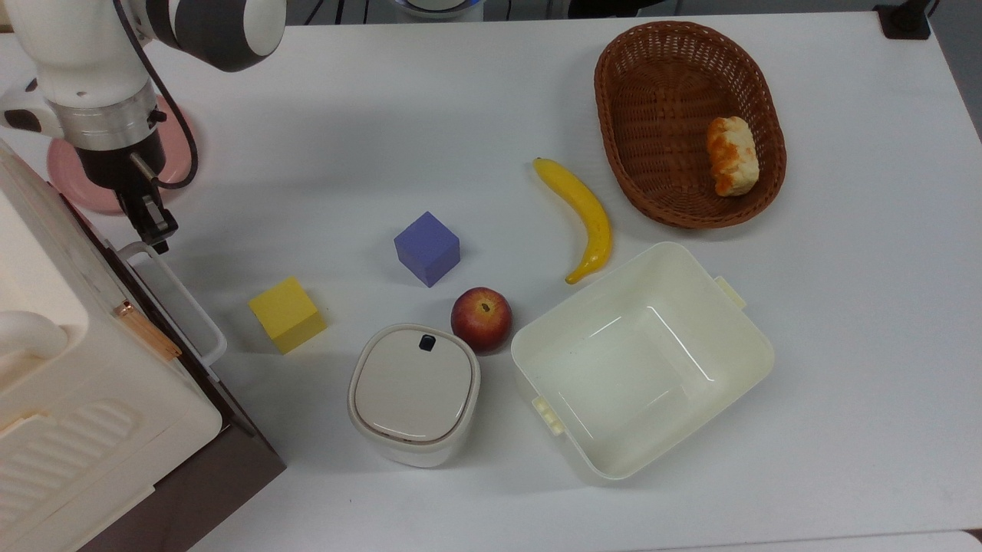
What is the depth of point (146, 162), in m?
0.645
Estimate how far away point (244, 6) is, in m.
0.558
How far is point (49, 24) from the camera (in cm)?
50.9
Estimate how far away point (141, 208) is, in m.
0.671
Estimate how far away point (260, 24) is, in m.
0.574
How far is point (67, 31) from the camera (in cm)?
51.6
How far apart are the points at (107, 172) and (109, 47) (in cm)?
13.5
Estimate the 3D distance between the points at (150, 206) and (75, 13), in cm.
21.1
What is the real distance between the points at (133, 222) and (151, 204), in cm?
4.7
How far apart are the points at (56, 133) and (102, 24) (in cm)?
12.5
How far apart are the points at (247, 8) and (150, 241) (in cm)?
28.0
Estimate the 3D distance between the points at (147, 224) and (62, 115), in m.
0.139
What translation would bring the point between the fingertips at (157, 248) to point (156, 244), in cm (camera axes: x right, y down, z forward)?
1.0, -0.3, -2.4
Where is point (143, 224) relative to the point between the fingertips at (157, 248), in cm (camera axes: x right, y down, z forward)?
1.2, -2.3, -5.6
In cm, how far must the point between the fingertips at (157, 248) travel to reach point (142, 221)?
6.8
